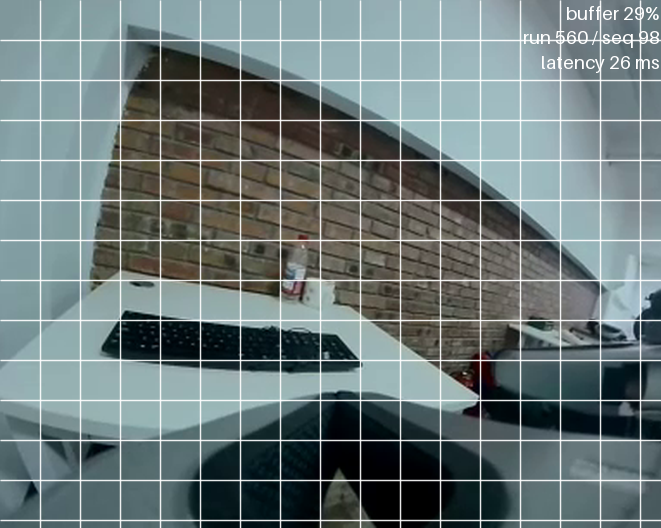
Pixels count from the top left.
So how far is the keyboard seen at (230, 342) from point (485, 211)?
137.1cm
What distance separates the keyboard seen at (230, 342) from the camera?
41.5cm
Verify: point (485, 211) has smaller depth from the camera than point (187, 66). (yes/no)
No
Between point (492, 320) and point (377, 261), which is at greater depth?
Point (492, 320)
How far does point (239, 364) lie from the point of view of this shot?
37.7cm
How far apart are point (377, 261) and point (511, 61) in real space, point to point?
130.6cm
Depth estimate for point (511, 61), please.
100.7cm
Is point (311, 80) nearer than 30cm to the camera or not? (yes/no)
No
